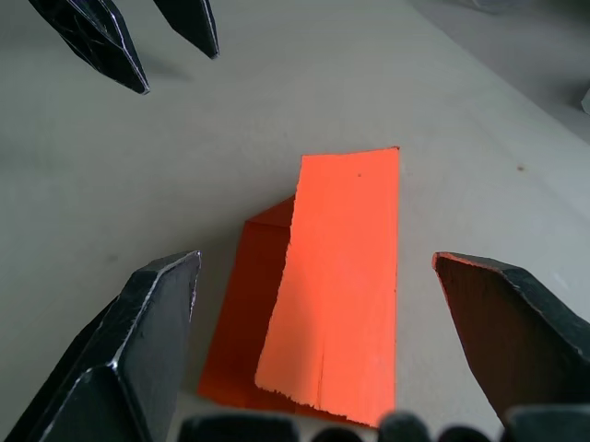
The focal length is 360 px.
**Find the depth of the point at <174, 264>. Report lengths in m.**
The point at <174, 264> sits about 0.084 meters away.

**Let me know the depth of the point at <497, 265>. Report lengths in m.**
The camera is 0.079 meters from the point at <497, 265>.

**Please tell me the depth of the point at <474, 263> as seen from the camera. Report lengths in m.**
0.085 meters from the camera.

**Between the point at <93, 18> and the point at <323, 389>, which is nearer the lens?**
The point at <323, 389> is closest.

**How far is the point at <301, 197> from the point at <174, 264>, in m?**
I'd say 0.055 meters.

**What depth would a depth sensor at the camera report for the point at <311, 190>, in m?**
The camera is 0.128 meters from the point at <311, 190>.

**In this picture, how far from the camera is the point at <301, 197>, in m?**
It's roughly 0.127 meters from the lens.

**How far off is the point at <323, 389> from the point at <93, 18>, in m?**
Looks like 0.157 meters.

